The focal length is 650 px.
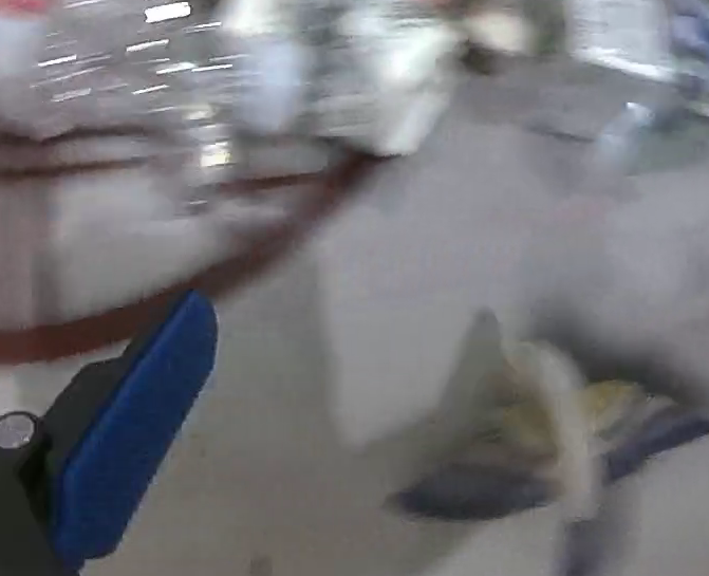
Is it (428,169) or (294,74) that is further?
(428,169)

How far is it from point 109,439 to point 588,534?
186mm

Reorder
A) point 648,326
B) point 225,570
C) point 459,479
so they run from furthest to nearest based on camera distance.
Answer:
point 648,326, point 459,479, point 225,570

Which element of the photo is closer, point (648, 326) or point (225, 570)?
point (225, 570)

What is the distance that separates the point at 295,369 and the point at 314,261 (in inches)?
1.56

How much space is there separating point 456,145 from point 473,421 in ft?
0.361

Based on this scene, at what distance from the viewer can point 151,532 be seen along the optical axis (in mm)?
197

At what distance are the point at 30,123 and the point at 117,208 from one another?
52 millimetres

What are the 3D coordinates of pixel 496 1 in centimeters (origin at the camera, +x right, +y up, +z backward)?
(5.6, 11.5, -24.0)

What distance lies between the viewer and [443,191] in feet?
0.815

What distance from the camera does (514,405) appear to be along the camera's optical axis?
228mm

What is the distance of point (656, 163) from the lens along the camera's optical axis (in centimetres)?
27.0

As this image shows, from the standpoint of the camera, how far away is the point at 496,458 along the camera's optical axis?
221 millimetres

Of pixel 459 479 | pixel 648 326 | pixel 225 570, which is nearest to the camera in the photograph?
pixel 225 570

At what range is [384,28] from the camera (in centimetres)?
20.7

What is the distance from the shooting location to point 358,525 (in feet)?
0.682

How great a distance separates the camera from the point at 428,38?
21.2 cm

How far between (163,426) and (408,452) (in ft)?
0.424

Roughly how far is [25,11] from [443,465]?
200mm

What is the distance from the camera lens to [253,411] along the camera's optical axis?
214 millimetres

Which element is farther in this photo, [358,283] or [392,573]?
[358,283]

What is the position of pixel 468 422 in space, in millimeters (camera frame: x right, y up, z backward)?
(38, -48, -224)

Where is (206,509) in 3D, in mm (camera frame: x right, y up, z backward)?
(-50, -74, -202)
